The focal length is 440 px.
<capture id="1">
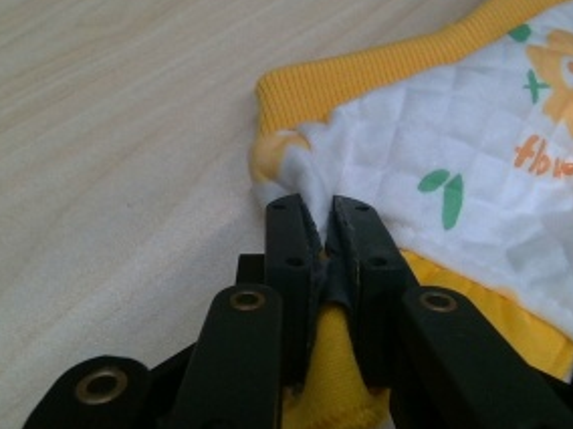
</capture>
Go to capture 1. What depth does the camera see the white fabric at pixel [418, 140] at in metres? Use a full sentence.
The range from the camera to the white fabric at pixel [418, 140] is 0.096 metres.
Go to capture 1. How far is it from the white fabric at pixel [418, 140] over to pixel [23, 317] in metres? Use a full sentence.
A straight line from the white fabric at pixel [418, 140] to pixel [23, 317] would be 0.104 metres long.
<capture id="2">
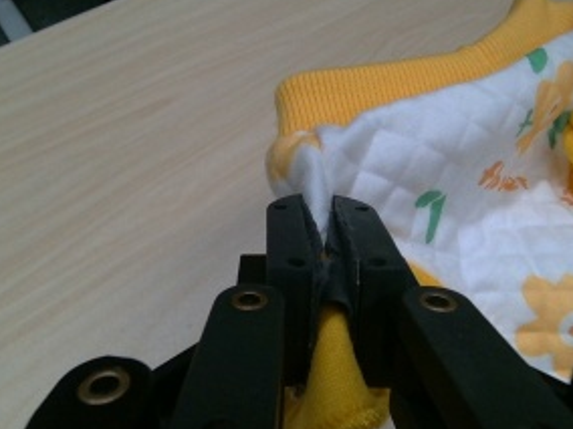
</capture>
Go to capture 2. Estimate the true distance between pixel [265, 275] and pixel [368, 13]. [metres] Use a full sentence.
The actual distance between pixel [265, 275] and pixel [368, 13] is close to 0.284 metres.
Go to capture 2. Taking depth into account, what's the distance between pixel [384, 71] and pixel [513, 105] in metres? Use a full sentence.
The straight-line distance between pixel [384, 71] and pixel [513, 105] is 0.031 metres.
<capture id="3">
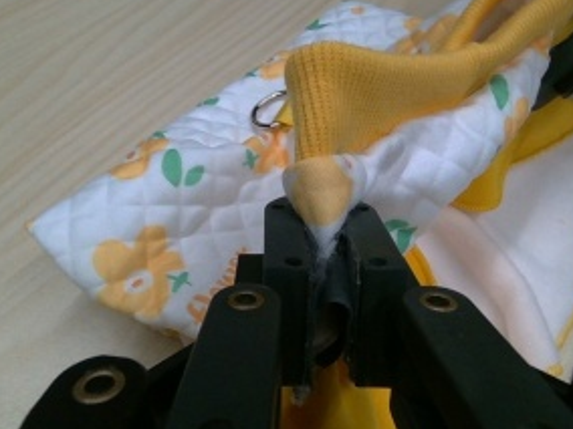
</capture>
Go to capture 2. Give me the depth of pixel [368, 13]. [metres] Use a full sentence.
From the lens, pixel [368, 13] is about 0.313 metres away.
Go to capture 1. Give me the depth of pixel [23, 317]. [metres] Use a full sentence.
The picture puts pixel [23, 317] at a depth of 0.108 metres.
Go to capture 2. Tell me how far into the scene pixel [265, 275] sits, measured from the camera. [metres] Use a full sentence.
The picture puts pixel [265, 275] at a depth of 0.084 metres.
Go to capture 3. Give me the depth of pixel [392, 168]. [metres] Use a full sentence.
Pixel [392, 168] appears at a camera distance of 0.102 metres.
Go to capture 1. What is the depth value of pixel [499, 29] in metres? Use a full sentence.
The range from the camera to pixel [499, 29] is 0.118 metres.
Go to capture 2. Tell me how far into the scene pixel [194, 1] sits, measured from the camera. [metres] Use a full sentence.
Seen from the camera, pixel [194, 1] lies at a depth of 0.318 metres.
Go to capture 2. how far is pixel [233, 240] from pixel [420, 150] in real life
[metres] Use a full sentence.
The distance from pixel [420, 150] to pixel [233, 240] is 0.133 metres.
